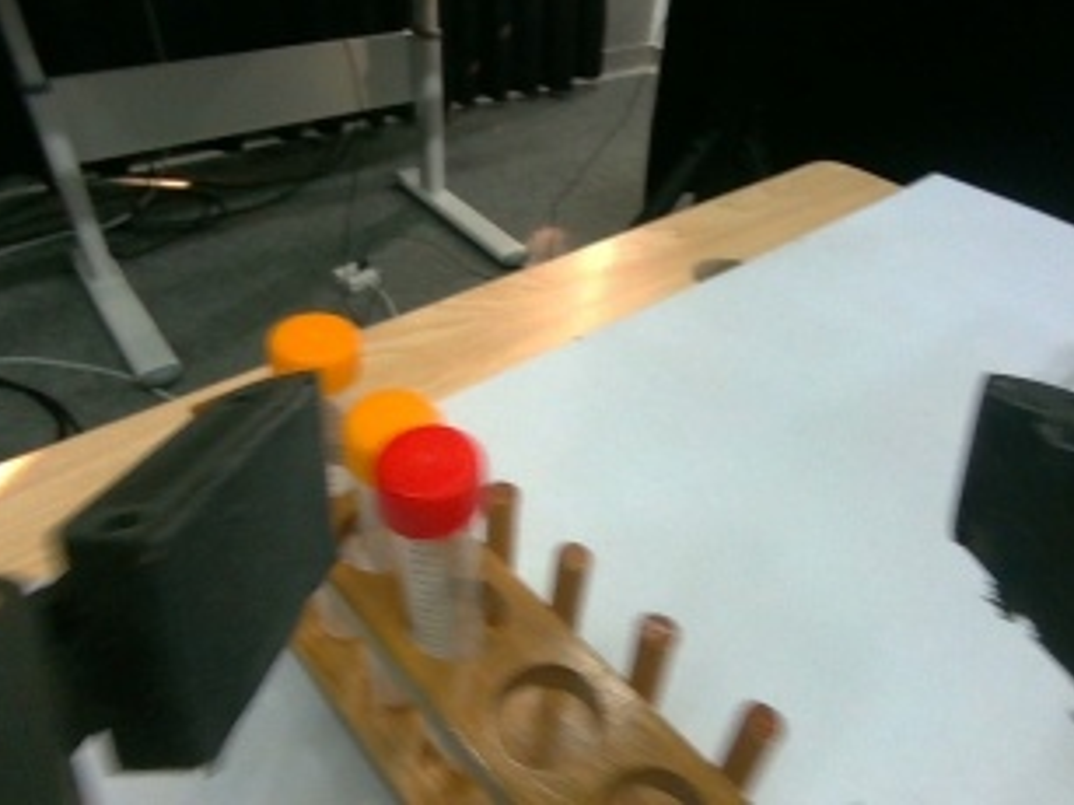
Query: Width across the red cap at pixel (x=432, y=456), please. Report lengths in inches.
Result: Something like 0.7 in.
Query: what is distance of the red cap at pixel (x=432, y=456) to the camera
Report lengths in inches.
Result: 5.6 in.
